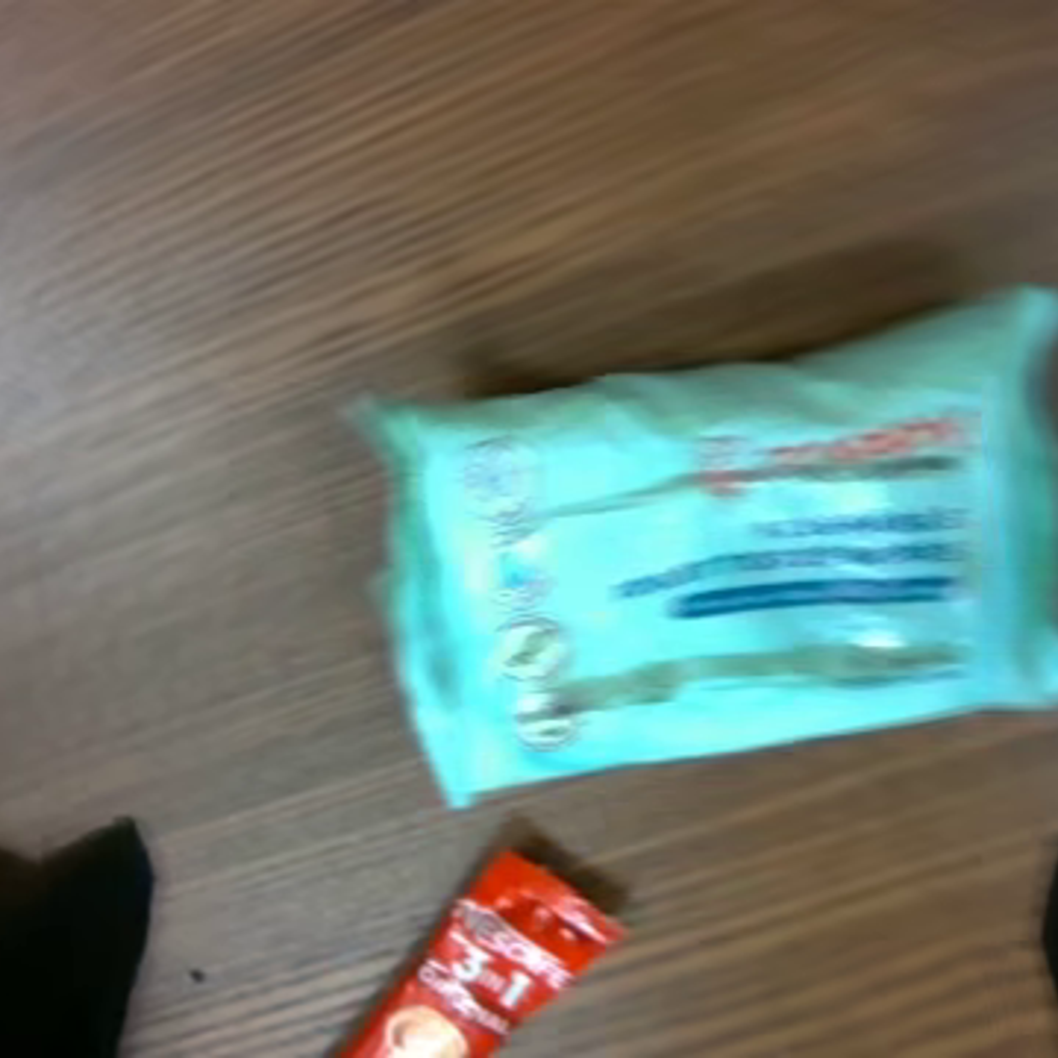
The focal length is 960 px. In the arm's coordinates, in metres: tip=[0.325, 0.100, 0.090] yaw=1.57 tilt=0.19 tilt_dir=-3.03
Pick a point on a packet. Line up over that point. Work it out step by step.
Packet: at (727, 556)
Where the gripper would land: (608, 626)
Gap right in the image ~ 0.020 m
Gap up in the image ~ 0.013 m
Image right, in the arm's axes = (cos(yaw), sin(yaw)) = (cos(1.57), sin(1.57)) = (0.001, 1.000)
Image up, in the arm's axes = (-sin(yaw), cos(yaw)) = (-1.000, 0.001)
Move = gap right * image right + gap up * image up = 0.020 * (0.001, 1.000) + 0.013 * (-1.000, 0.001) = (-0.013, 0.020) m
Goal = tip + move = (0.325, 0.100) + (-0.013, 0.020) = (0.312, 0.120) m
Distance to move = sqrt((-0.013)**2 + 0.020**2) = 0.024 m
Lined up already (within 0.02 m)? 0.024 >= 0.02, so no
